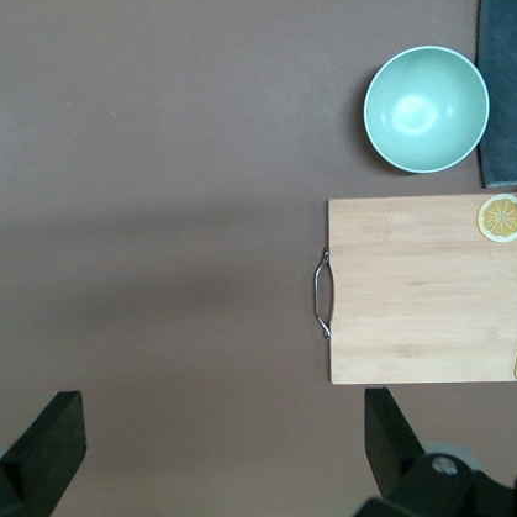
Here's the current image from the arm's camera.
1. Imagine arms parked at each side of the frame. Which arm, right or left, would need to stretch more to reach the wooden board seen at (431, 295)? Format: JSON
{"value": "left"}
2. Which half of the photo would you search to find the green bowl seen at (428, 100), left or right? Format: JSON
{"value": "right"}
